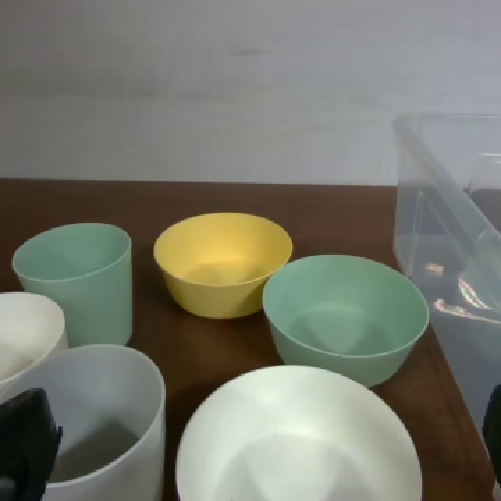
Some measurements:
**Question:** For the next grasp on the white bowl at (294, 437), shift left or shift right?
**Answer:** right

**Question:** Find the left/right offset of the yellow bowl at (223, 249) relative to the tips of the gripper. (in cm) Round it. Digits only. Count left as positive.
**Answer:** 5

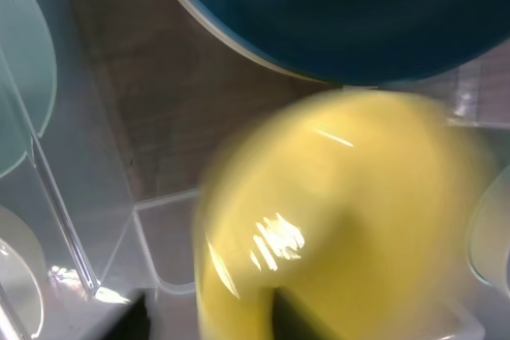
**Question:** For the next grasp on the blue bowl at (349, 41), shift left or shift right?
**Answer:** right

